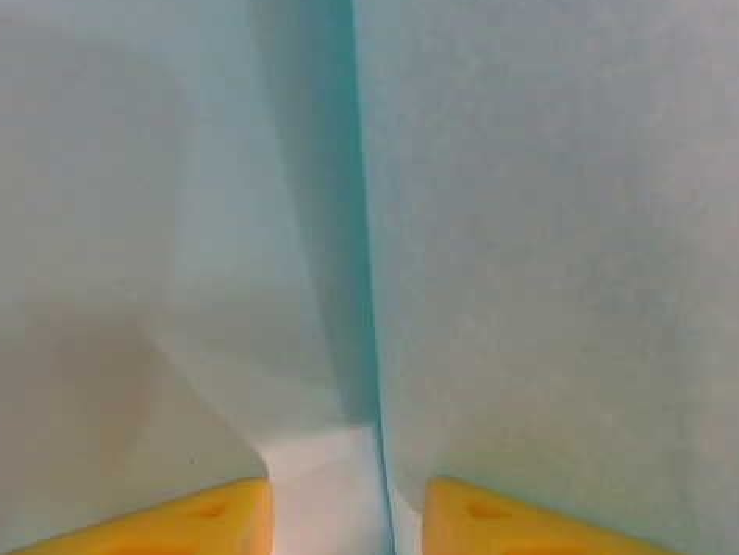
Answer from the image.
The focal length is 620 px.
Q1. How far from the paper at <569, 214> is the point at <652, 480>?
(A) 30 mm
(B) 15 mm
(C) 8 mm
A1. (A) 30 mm

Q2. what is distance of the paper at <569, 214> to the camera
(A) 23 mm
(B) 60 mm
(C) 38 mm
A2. (B) 60 mm

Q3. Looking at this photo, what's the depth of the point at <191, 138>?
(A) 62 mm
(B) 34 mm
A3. (A) 62 mm

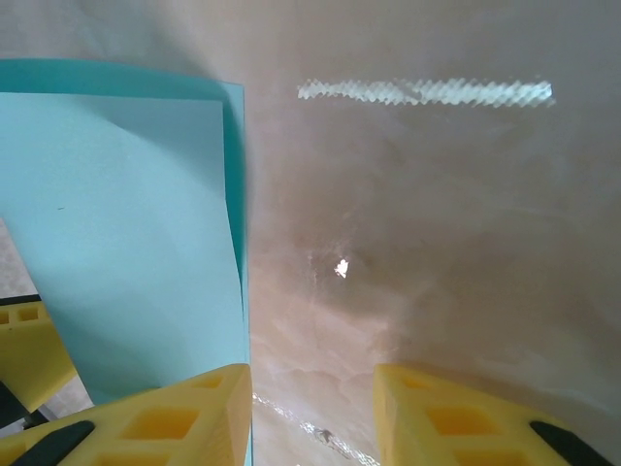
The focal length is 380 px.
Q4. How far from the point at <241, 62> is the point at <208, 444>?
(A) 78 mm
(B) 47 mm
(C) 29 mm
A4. (A) 78 mm

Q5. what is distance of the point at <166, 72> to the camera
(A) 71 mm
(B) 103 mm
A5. (B) 103 mm

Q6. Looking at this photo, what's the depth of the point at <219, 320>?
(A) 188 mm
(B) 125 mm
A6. (B) 125 mm

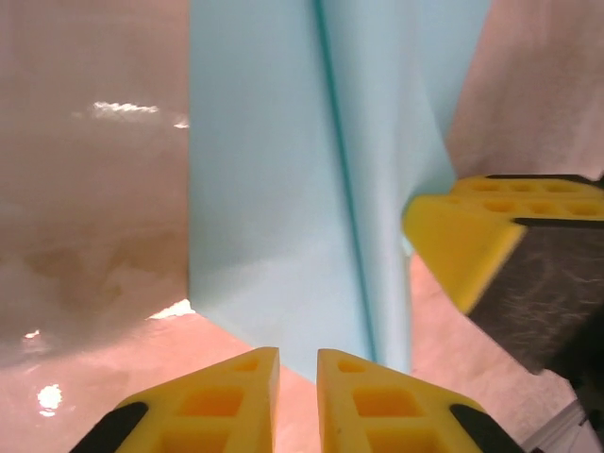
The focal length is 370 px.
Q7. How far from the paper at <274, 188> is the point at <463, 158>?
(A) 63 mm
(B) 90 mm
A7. (B) 90 mm

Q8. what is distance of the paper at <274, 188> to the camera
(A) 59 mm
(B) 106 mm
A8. (B) 106 mm

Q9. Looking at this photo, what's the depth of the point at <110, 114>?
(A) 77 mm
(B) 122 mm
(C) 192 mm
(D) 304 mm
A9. (A) 77 mm

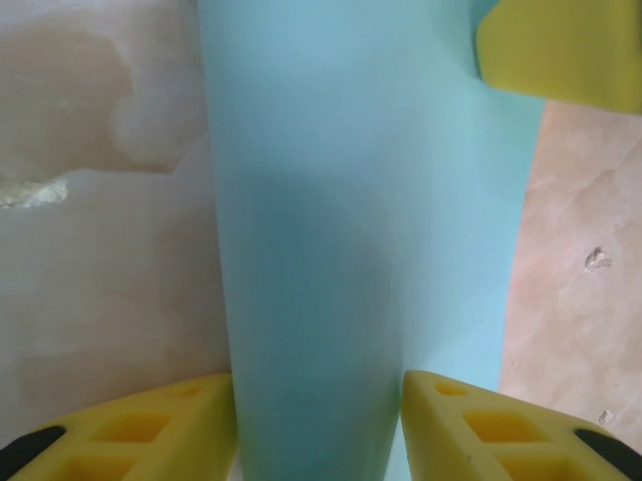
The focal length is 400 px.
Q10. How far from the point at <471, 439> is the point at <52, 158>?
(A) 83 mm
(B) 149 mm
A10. (A) 83 mm

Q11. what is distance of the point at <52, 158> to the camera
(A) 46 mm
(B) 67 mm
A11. (B) 67 mm

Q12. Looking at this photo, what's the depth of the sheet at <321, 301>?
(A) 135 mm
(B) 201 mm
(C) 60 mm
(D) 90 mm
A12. (D) 90 mm

